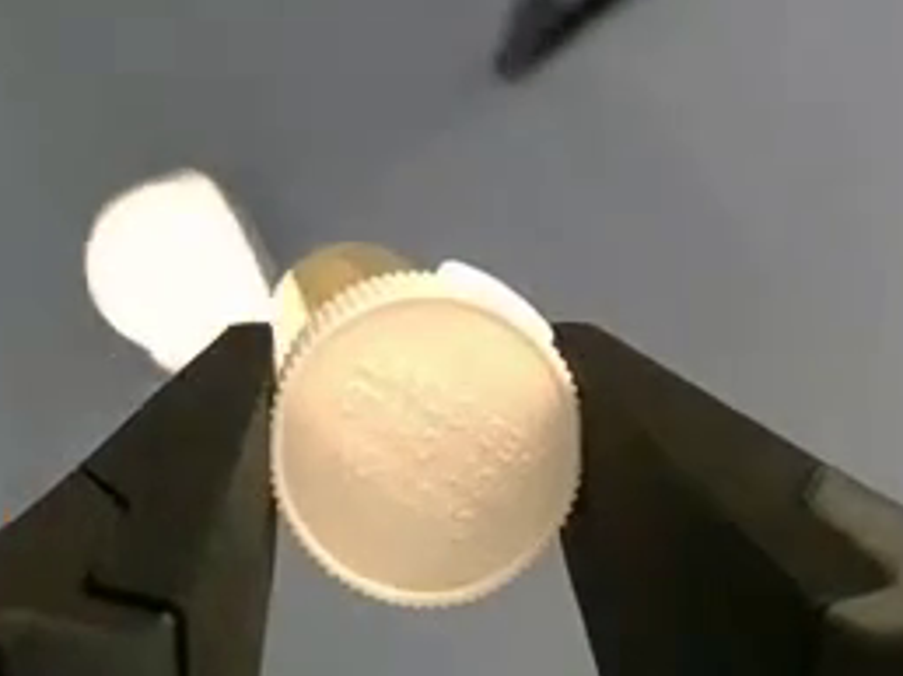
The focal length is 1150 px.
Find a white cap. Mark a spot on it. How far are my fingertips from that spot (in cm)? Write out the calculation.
Where the fingertips would meet: at (442, 387), depth: about 10.9 cm
White cap: at (428, 404), depth: about 9.2 cm
Ahead = object depth - fingertip depth = 9.2 - 10.9 = -1.7 cm
Right of the fingertips: about -0.3 cm
Down from the fingertips: about -0.1 cm
Distance = sqrt(ahead^2 + right^2 + down^2) = sqrt((-1.7)^2 + (-0.3)^2 + (-0.1)^2) = 1.7 cm
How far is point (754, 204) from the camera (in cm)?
36.2
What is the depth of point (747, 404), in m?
0.35
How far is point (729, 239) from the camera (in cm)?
36.1
